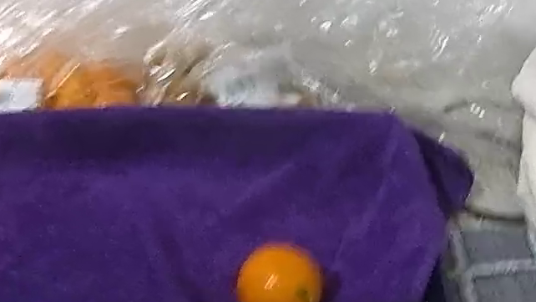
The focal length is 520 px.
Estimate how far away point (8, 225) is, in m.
0.27
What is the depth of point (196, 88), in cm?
31.9
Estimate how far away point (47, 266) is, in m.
0.24
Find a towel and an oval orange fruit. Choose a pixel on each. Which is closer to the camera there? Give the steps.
Towel: pixel (68, 227), depth ≈ 26.5 cm
Oval orange fruit: pixel (277, 279), depth ≈ 18.9 cm
Depths: 18.9 < 26.5
Closer to the camera: oval orange fruit
